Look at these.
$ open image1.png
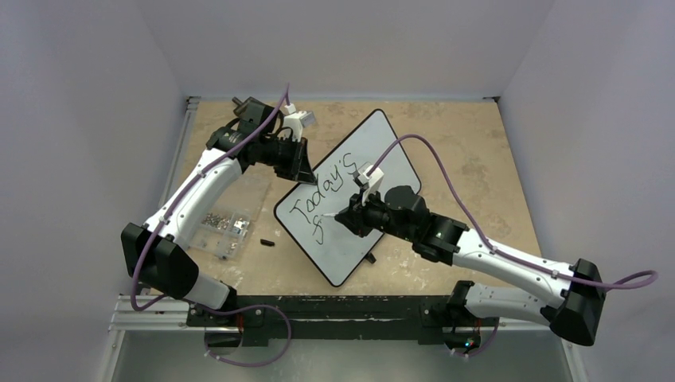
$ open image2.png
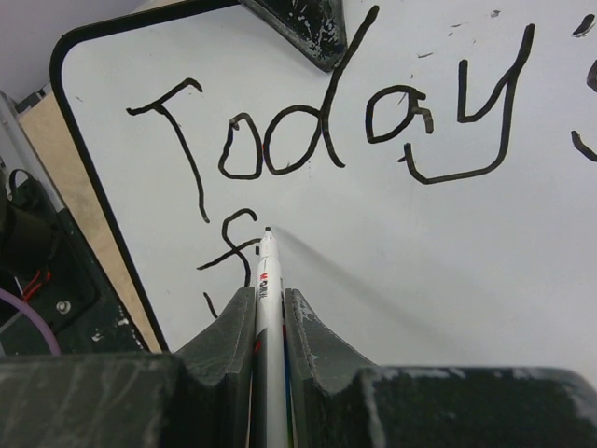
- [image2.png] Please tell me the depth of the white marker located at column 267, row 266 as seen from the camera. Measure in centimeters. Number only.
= 14.8
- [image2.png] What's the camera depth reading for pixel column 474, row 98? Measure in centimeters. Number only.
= 16.0
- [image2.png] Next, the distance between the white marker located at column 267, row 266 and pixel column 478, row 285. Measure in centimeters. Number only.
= 10.5
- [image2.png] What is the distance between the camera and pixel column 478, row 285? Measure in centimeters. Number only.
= 19.2
